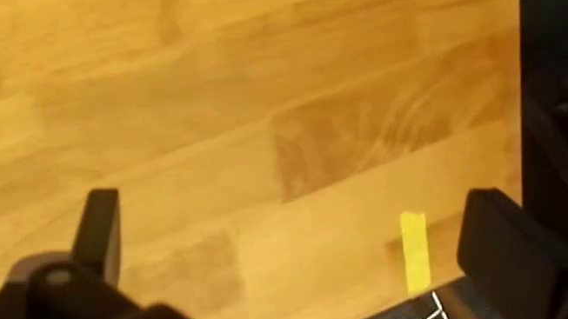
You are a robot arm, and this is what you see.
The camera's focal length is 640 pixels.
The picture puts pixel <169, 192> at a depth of 451 mm.
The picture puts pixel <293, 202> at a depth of 503 mm.
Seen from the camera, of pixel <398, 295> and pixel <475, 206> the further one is pixel <398, 295>.
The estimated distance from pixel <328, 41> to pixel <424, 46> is 84 mm.
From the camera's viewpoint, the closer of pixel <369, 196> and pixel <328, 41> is pixel <328, 41>.
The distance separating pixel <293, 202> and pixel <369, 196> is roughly 68 mm.
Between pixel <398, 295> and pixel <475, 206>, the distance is 444 mm.
